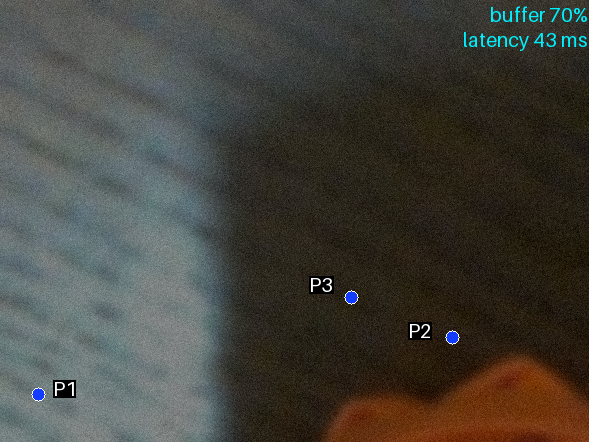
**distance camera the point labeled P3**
0.090 m

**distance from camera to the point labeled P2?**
0.088 m

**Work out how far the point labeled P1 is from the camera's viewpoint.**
0.099 m

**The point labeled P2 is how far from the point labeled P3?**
0.010 m

